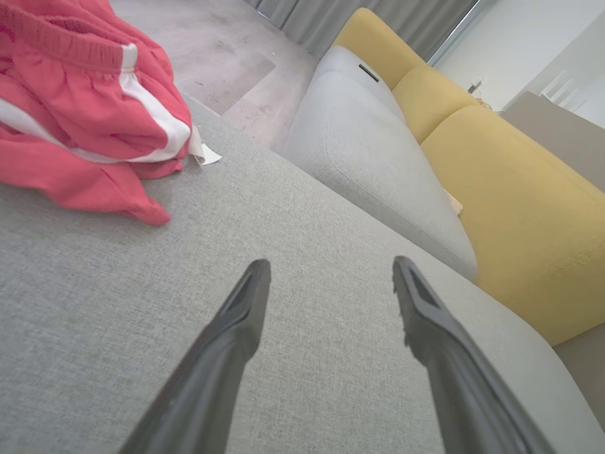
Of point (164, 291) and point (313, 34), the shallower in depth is point (164, 291).
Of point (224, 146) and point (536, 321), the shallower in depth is point (224, 146).
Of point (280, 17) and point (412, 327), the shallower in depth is point (412, 327).
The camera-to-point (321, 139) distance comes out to 29.6 in.
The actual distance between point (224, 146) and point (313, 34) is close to 142.9 in.
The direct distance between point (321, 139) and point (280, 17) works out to 128.5 in.
